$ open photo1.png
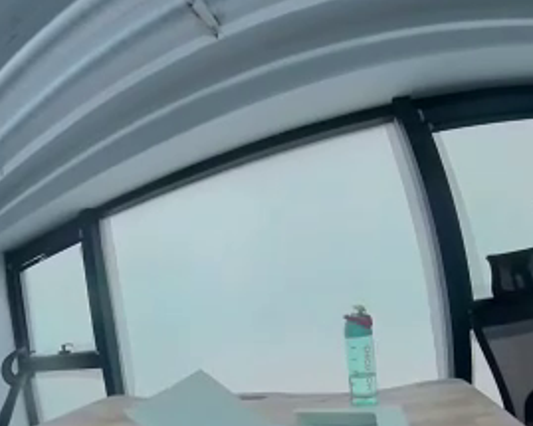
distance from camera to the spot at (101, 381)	4 feet
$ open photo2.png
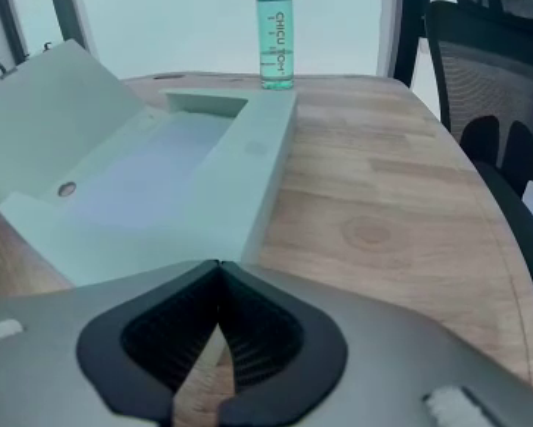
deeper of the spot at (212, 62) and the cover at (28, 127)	the spot at (212, 62)
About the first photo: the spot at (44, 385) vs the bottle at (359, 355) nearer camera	the bottle at (359, 355)
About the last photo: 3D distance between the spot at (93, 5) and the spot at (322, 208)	5 feet
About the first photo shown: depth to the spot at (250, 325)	4 feet
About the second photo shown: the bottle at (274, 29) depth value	1 foot
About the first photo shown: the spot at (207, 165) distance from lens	5 feet
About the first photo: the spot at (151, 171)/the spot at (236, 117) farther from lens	the spot at (151, 171)
